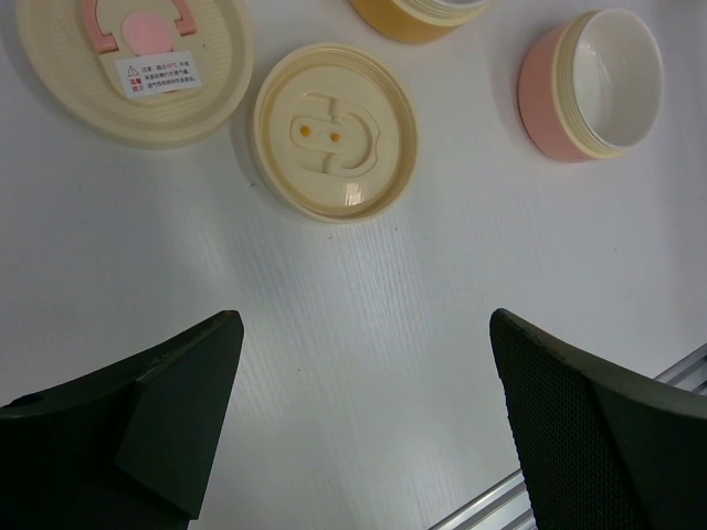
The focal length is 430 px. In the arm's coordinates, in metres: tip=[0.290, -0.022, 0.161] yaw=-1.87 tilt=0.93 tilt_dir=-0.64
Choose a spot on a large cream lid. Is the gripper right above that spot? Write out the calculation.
Large cream lid: at (66, 67)
Where the gripper would land: (273, 292)
Offset right in the picture ≈ -0.109 m
Offset up in the picture ≈ 0.120 m
Picture right, in the arm's axes = (cos(yaw), sin(yaw)) = (cos(-1.87), sin(-1.87)) = (-0.295, -0.956)
Picture up, in the arm's axes = (-sin(yaw), cos(yaw)) = (0.956, -0.295)
Move = offset right * picture right + offset up * picture up = -0.109 * (-0.295, -0.956) + 0.120 * (0.956, -0.295) = (0.147, 0.069) m
Goal = tip + move = (0.290, -0.022) + (0.147, 0.069) = (0.437, 0.047) m
Distance to move = sqrt(0.147^2 + 0.069^2) = 0.162 m
Lined up (within 0.02 m)? 0.162 >= 0.02, so no
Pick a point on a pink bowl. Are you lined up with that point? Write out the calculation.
Pink bowl: at (540, 94)
Where the gripper would land: (273, 292)
Offset right in the picture ≈ 0.205 m
Offset up in the picture ≈ 0.150 m
Picture right, in the arm's axes = (cos(yaw), sin(yaw)) = (cos(-1.87), sin(-1.87)) = (-0.295, -0.956)
Picture up, in the arm's axes = (-sin(yaw), cos(yaw)) = (0.956, -0.295)
Move = offset right * picture right + offset up * picture up = 0.205 * (-0.295, -0.956) + 0.150 * (0.956, -0.295) = (0.083, -0.240) m
Goal = tip + move = (0.290, -0.022) + (0.083, -0.240) = (0.373, -0.262) m
Distance to move = sqrt(0.083^2 + (-0.240)^2) = 0.254 m
Lined up (within 0.02 m)? 0.254 >= 0.02, so no
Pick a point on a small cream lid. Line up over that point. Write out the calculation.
Small cream lid: at (334, 130)
Where the gripper would land: (273, 292)
Offset right in the picture ≈ 0.040 m
Offset up in the picture ≈ 0.108 m
Picture right, in the arm's axes = (cos(yaw), sin(yaw)) = (cos(-1.87), sin(-1.87)) = (-0.295, -0.956)
Picture up, in the arm's axes = (-sin(yaw), cos(yaw)) = (0.956, -0.295)
Move = offset right * picture right + offset up * picture up = 0.040 * (-0.295, -0.956) + 0.108 * (0.956, -0.295) = (0.091, -0.070) m
Goal = tip + move = (0.290, -0.022) + (0.091, -0.070) = (0.381, -0.092) m
Distance to move = sqrt(0.091^2 + (-0.070)^2) = 0.115 m
Already lined up (within 0.02 m)? 0.115 >= 0.02, so no
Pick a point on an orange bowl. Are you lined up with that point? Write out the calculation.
Orange bowl: at (409, 21)
Where the gripper would land: (273, 292)
Offset right in the picture ≈ 0.082 m
Offset up in the picture ≈ 0.176 m
Picture right, in the arm's axes = (cos(yaw), sin(yaw)) = (cos(-1.87), sin(-1.87)) = (-0.295, -0.956)
Picture up, in the arm's axes = (-sin(yaw), cos(yaw)) = (0.956, -0.295)
Move = offset right * picture right + offset up * picture up = 0.082 * (-0.295, -0.956) + 0.176 * (0.956, -0.295) = (0.144, -0.130) m
Goal = tip + move = (0.290, -0.022) + (0.144, -0.130) = (0.434, -0.152) m
Distance to move = sqrt(0.144^2 + (-0.130)^2) = 0.194 m
Lined up (within 0.02 m)? 0.194 >= 0.02, so no
